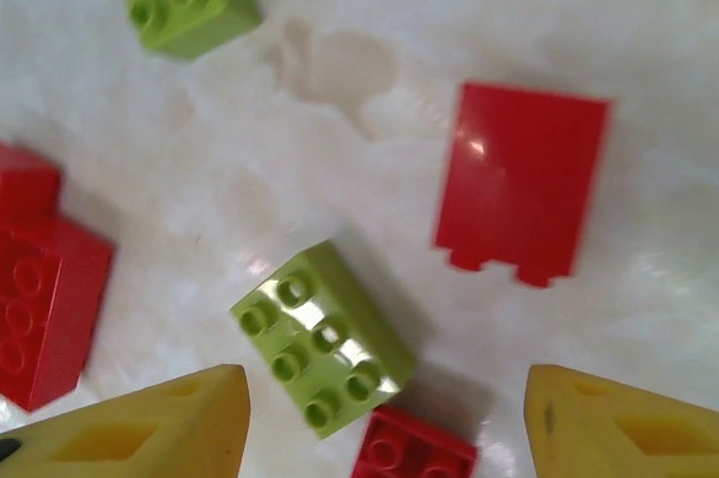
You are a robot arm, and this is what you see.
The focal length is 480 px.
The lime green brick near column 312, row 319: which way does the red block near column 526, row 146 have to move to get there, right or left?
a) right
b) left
b
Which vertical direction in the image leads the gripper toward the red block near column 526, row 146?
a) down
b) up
b
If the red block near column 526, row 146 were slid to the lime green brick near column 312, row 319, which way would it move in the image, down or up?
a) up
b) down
b
